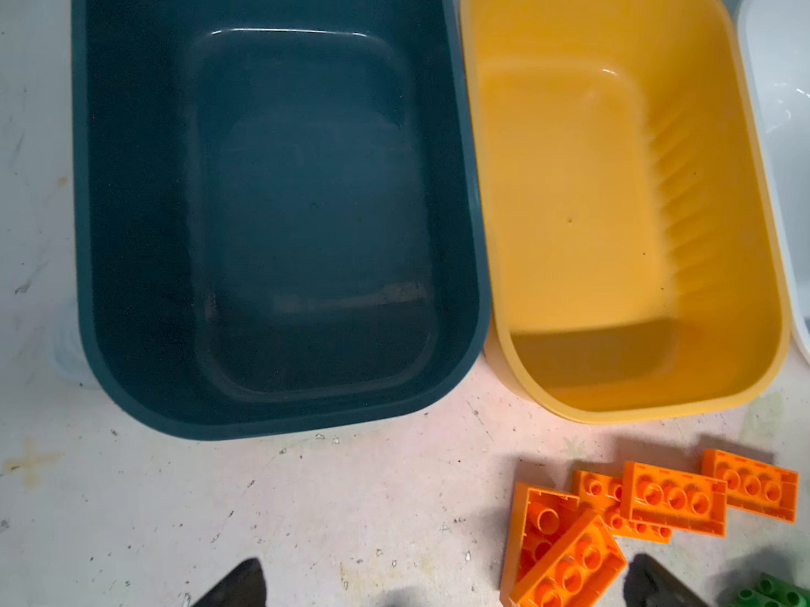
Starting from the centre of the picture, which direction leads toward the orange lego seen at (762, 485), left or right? right
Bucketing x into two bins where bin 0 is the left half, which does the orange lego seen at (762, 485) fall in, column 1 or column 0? column 1
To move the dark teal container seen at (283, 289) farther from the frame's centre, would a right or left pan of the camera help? right
